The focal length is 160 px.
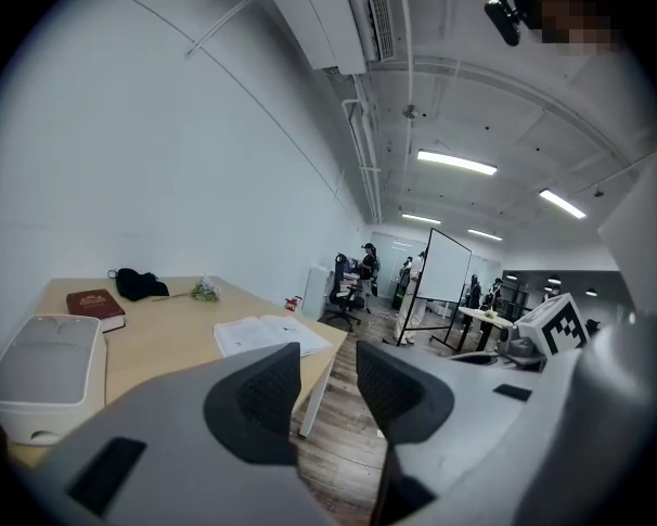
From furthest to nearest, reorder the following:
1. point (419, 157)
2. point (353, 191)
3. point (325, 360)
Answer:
1. point (353, 191)
2. point (419, 157)
3. point (325, 360)

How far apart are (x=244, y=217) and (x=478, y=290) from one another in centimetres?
572.4

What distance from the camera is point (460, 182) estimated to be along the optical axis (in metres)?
3.42

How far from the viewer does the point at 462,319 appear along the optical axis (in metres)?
4.20

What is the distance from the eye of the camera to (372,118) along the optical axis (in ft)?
6.21

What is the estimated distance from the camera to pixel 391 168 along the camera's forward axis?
13.102 feet

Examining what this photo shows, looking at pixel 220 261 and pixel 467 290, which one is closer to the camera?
pixel 220 261

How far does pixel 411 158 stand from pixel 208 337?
4.61 metres

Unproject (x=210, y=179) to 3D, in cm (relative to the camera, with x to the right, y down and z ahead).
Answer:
(-76.0, -54.2, 85.3)

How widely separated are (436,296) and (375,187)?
2.57 meters

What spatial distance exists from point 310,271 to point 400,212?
4038mm

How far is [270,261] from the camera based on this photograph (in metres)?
1.63

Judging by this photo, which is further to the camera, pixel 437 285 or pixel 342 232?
pixel 342 232

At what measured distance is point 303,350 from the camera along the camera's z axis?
0.48m

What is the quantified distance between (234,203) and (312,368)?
1194 millimetres

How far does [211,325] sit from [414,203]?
6191 mm

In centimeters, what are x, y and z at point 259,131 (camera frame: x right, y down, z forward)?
(-56.2, -107.9, 106.7)

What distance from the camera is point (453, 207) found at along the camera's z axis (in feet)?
14.88

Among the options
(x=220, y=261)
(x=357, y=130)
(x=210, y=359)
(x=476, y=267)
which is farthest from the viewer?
(x=476, y=267)

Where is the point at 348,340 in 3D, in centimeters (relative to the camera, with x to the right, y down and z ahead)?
(28.0, 107.2, 213.5)

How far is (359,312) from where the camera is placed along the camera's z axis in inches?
134.58

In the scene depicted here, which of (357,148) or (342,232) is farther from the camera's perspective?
(342,232)

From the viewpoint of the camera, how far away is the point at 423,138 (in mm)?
2396
